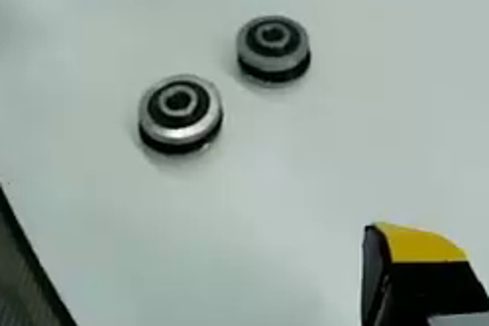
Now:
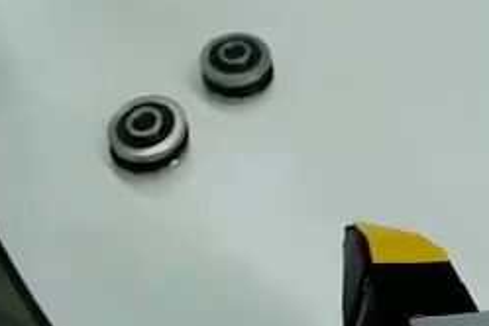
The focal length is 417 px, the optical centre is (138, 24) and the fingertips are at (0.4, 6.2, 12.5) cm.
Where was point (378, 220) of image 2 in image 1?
[398, 221]
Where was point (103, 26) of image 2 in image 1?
[133, 0]
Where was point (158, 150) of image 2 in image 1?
[190, 132]
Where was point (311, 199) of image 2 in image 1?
[341, 191]
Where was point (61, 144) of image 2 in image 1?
[88, 118]
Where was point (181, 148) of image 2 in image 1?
[214, 131]
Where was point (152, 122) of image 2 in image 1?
[186, 102]
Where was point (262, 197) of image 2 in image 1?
[293, 186]
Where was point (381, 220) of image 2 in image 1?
[401, 222]
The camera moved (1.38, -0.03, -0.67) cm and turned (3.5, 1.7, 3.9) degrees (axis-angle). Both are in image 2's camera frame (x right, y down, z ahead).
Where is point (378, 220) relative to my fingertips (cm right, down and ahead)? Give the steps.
Match in image 1: (398, 221)
Lens distortion: too large to triangulate
Depth ≈ 15.4 cm
Right of the camera ≈ 11.1 cm
Down from the camera ≈ 9.1 cm
Offset = (right, down, depth) − fingertips = (11.1, 9.1, 15.4) − (0.4, 6.2, 12.5) = (10.7, 2.9, 2.9) cm
Is that point where the fingertips would close? no
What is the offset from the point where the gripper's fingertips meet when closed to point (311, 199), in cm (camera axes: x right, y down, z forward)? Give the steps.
Match in image 1: (341, 191)
Lens distortion: too large to triangulate
Depth ≈ 17.4 cm
Right of the camera ≈ 8.2 cm
Down from the camera ≈ 8.3 cm
Offset = (right, down, depth) − fingertips = (8.2, 8.3, 17.4) − (0.4, 6.2, 12.5) = (7.8, 2.1, 4.9) cm
Is that point where the fingertips would close? no
